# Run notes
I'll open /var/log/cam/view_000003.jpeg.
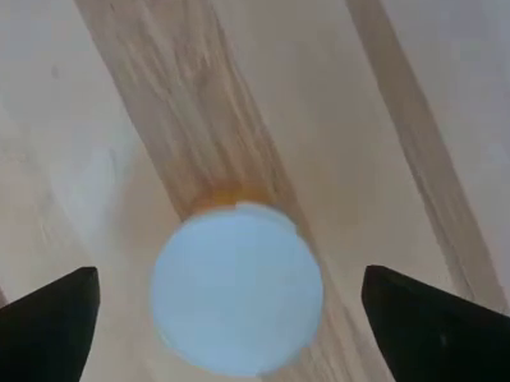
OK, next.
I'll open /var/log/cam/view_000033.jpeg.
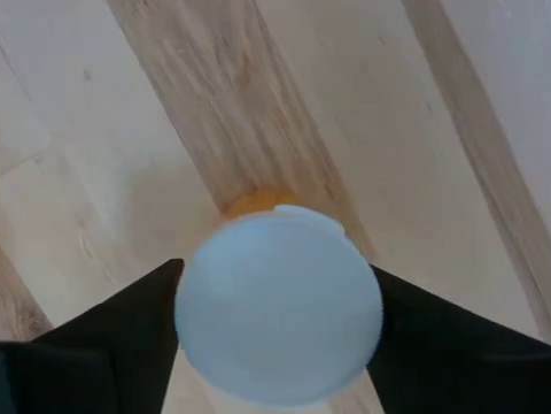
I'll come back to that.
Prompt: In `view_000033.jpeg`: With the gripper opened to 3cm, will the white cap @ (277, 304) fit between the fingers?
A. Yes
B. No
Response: B.

